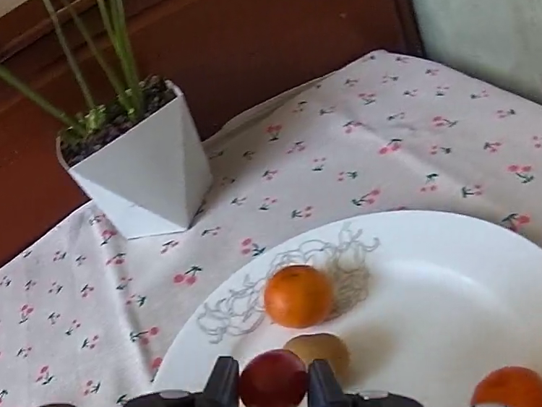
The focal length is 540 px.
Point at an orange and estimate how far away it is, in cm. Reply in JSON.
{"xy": [299, 294], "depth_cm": 24.6}
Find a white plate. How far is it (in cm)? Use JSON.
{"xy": [444, 301], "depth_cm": 24.0}
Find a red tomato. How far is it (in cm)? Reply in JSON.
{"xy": [271, 385], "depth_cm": 13.8}
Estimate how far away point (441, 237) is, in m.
0.256
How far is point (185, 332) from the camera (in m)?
0.274
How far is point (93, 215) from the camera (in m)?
0.428
